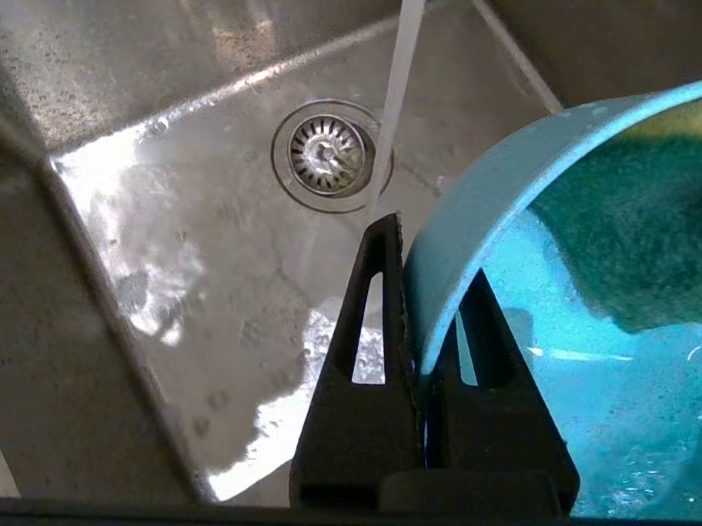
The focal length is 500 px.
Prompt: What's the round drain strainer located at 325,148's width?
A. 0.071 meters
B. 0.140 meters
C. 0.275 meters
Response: A. 0.071 meters

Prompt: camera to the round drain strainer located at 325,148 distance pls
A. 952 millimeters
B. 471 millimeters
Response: B. 471 millimeters

